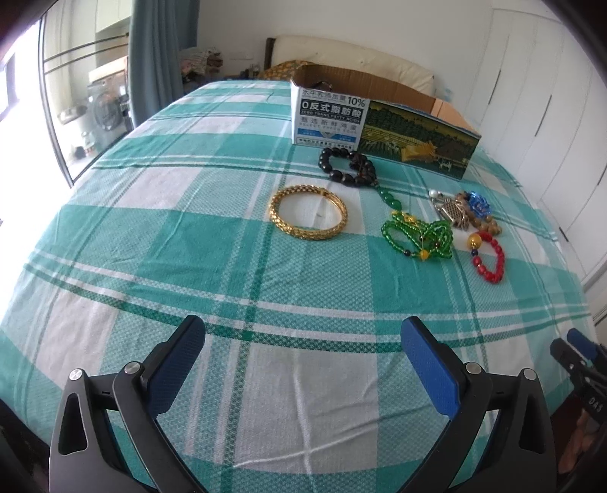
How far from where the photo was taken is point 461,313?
0.150 m

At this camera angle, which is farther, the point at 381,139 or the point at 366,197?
the point at 381,139

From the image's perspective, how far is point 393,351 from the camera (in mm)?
129

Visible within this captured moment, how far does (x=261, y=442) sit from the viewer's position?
3.46 inches

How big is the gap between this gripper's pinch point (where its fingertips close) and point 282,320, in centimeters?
1.4

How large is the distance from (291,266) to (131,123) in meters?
1.910

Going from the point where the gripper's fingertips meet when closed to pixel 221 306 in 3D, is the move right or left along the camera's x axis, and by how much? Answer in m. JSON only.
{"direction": "left", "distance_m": 0.048}

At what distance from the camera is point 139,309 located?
124mm

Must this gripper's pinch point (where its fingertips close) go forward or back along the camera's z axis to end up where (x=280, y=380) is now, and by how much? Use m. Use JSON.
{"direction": "back", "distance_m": 0.018}

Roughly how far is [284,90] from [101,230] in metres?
0.555

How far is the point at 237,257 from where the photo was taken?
6.37 inches

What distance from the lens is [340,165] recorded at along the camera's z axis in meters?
0.264

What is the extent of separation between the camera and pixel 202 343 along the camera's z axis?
0.102m

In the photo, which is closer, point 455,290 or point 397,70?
point 455,290

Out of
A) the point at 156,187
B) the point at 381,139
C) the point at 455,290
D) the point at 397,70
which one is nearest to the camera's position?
the point at 455,290

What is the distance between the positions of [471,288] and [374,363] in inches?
4.78

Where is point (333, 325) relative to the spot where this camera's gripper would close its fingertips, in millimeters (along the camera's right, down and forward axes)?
(20, 10, 7)

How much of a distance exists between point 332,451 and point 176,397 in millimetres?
87

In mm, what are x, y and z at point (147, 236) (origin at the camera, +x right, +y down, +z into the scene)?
(-126, -12, 162)

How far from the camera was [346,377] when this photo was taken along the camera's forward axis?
0.117 m

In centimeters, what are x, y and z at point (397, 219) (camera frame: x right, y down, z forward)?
(8.9, -3.0, 20.5)

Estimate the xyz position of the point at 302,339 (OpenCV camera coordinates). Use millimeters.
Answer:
(1, 51, 130)

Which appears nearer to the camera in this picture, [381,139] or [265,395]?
[265,395]

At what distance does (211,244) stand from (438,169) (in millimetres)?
322

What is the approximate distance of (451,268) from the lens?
179 mm

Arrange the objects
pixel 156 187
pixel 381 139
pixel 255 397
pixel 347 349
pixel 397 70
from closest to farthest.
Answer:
pixel 255 397 < pixel 347 349 < pixel 156 187 < pixel 381 139 < pixel 397 70

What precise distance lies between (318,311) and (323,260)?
41mm
